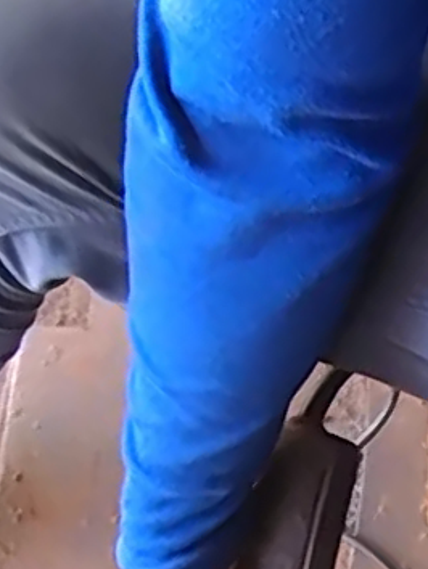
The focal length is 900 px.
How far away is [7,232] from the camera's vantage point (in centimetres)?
45.4

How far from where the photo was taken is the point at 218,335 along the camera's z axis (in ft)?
1.31

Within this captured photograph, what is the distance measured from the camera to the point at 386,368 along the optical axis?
0.48 meters

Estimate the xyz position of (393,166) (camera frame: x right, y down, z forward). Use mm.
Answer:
(74, -48, 374)

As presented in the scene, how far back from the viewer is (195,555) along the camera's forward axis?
45.3 centimetres

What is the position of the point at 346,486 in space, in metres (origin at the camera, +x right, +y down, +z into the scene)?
(0.076, 0.116, 0.503)

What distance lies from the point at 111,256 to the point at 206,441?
4.14 inches

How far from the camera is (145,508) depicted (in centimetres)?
44.6

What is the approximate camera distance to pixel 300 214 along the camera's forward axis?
1.227ft

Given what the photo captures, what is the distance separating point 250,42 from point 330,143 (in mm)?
55

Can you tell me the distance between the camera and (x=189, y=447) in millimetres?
430

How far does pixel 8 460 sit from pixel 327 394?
1.025 ft

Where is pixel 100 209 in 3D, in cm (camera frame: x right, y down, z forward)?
(-5.3, -3.4, 44.3)

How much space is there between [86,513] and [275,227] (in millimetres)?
405

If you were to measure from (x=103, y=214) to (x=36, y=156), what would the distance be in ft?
0.14

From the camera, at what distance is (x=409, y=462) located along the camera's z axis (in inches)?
27.60

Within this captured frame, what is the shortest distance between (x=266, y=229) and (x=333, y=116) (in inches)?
2.21

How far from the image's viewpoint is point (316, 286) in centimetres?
39.0
